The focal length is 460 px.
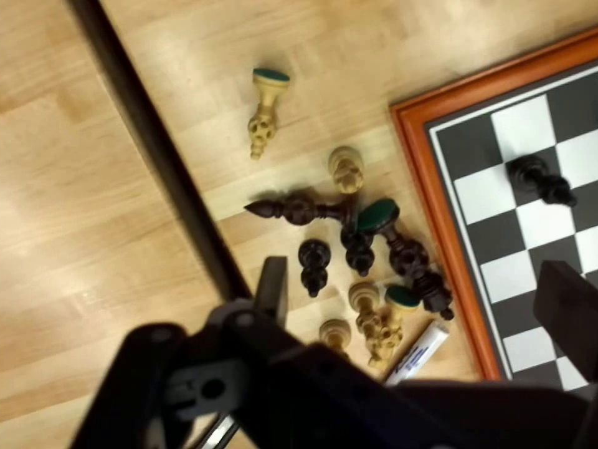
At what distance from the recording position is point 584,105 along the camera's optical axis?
31.3 centimetres

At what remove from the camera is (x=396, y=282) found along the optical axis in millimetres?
396

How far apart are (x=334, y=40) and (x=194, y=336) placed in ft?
0.88

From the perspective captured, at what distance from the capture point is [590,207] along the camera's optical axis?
1.118ft

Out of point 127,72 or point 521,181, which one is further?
point 127,72

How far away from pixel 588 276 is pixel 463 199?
0.434 feet

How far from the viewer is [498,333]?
15.50 inches

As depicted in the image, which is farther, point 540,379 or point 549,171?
point 540,379

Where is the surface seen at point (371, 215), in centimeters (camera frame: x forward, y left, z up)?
(35.3, -5.7, 0.7)

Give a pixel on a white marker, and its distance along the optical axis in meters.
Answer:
(420,353), 0.408 meters

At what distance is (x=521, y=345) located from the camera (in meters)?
0.40

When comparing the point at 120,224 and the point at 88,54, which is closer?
the point at 88,54

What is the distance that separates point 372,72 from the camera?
332 millimetres

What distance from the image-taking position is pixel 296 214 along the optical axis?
35.4 cm

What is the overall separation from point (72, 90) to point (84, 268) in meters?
0.15

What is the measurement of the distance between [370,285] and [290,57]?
0.650 feet

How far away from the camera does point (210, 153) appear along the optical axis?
0.36 metres

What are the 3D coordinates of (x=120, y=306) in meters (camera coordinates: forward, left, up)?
(0.419, 0.158, -0.073)
